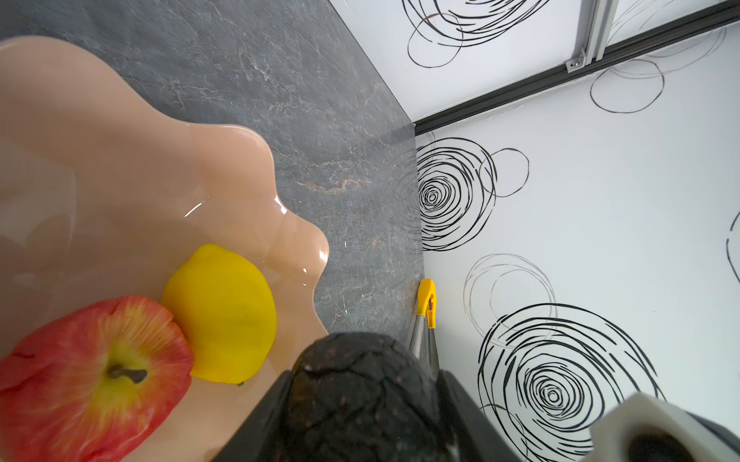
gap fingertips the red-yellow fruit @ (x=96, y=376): 10.6 cm.
